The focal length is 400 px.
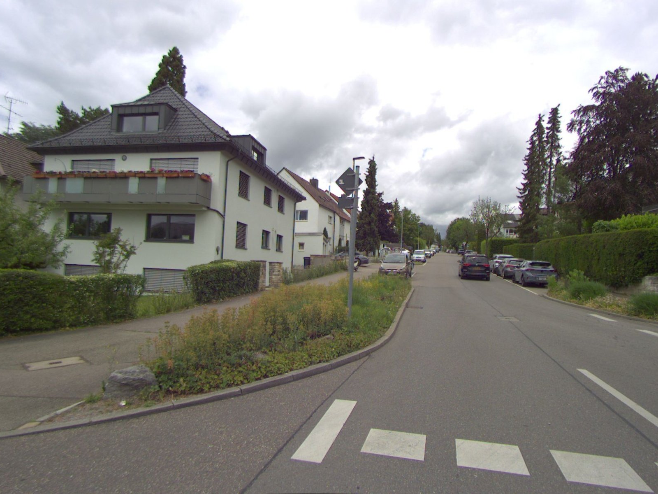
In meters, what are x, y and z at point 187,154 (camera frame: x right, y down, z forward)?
(-7.22, -4.51, 20.39)

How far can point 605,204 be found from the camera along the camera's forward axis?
41655 mm

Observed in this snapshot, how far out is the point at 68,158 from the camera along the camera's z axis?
2168 centimetres

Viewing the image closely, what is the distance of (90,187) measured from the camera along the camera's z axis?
19.6 meters

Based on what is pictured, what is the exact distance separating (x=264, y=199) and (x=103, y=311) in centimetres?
1839

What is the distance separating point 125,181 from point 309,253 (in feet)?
58.7

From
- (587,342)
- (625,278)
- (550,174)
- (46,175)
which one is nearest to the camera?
(587,342)

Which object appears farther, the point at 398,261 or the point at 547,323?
the point at 398,261

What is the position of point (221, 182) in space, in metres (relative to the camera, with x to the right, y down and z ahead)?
(-5.50, -3.13, 20.50)

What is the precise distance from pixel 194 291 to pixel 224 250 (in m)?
8.57

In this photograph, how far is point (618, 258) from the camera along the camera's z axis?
18629mm

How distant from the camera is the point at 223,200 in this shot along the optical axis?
2072 centimetres

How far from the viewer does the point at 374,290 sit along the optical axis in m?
13.2

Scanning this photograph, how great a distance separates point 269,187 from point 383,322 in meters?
20.3

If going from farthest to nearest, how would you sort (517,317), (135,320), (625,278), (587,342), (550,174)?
1. (550,174)
2. (625,278)
3. (517,317)
4. (135,320)
5. (587,342)

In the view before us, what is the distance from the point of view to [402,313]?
1100 centimetres

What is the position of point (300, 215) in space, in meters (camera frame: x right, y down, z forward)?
(-3.70, -3.82, 51.43)

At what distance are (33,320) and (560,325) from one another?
11.5 m

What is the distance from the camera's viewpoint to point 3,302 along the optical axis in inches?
303

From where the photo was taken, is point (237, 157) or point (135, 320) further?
point (237, 157)

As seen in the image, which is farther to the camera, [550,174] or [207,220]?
[550,174]

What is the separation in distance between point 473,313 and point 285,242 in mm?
21681

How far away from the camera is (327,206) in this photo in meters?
54.3
